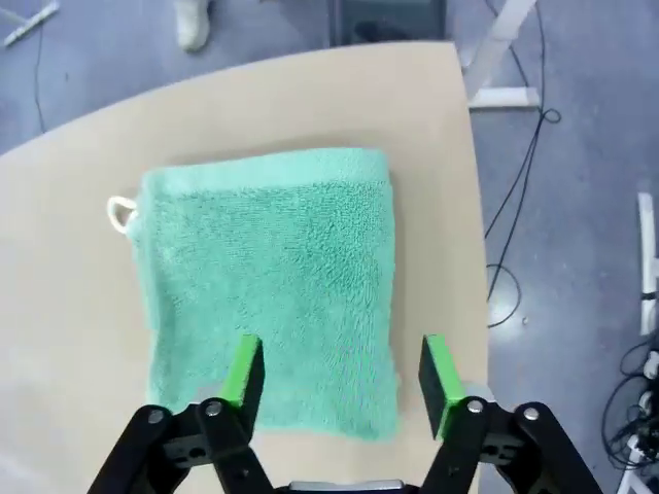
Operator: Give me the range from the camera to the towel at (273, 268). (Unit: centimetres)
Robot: Roughly 22.1 cm from the viewpoint.
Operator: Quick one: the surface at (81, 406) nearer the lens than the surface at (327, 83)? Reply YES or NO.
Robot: NO.
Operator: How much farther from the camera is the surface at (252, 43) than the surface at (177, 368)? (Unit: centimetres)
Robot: It's 89.4 cm farther away.
